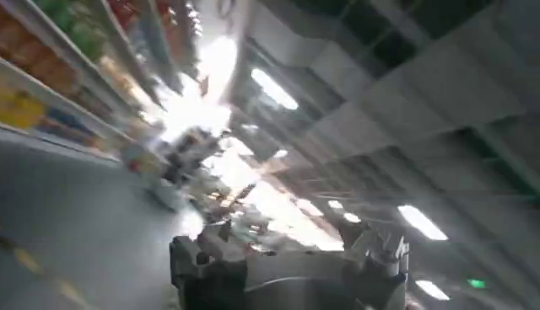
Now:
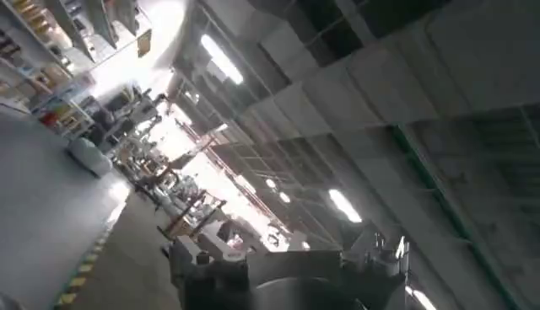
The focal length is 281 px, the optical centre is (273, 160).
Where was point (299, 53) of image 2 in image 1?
[349, 70]
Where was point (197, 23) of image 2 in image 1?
[247, 60]
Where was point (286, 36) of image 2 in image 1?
[334, 56]
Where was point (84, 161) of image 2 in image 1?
[163, 199]
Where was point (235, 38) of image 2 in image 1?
[284, 67]
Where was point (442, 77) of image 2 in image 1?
[523, 67]
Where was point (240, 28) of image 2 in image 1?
[287, 56]
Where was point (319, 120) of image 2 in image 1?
[380, 134]
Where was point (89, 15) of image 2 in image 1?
[159, 72]
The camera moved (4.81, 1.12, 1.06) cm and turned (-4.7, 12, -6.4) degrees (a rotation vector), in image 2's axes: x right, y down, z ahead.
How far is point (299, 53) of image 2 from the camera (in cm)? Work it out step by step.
Match in image 1: (349, 70)
Lens distortion: small
Corrected for the turn = (349, 70) rotated by (4.7, -12, 6.4) degrees = (300, 54)
Shift in x = 300 - 299 = 1 px, too small to triangulate
Estimated depth ≈ 475.0 cm
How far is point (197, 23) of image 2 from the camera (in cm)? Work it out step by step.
Match in image 1: (247, 60)
Lens distortion: small
Corrected for the turn = (247, 60) rotated by (4.7, -12, 6.4) degrees = (197, 23)
Shift in x = 197 - 197 = 0 px, too small to triangulate
Estimated depth ≈ 634.3 cm
